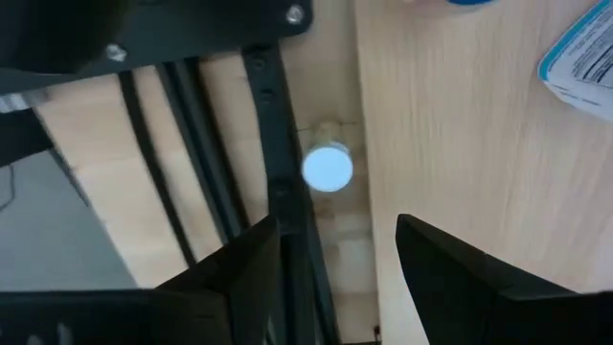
**Question:** What does the white cap at (327,162) measure across?
**Answer:** Approx. 26 mm

**Question:** In this picture, how far from the camera is the white cap at (327,162)?
**Answer:** Approx. 161 mm

